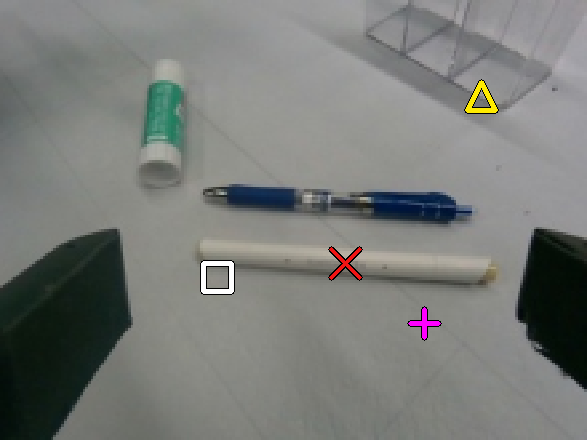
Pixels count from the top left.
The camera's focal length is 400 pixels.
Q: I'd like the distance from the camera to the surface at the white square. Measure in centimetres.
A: around 20.8 centimeters
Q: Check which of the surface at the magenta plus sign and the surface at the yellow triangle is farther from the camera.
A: the surface at the yellow triangle
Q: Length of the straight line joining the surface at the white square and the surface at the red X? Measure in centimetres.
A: around 6.7 centimeters
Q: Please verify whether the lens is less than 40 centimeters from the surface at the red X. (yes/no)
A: yes
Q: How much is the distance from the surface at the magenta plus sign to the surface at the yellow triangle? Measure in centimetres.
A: around 16.3 centimeters
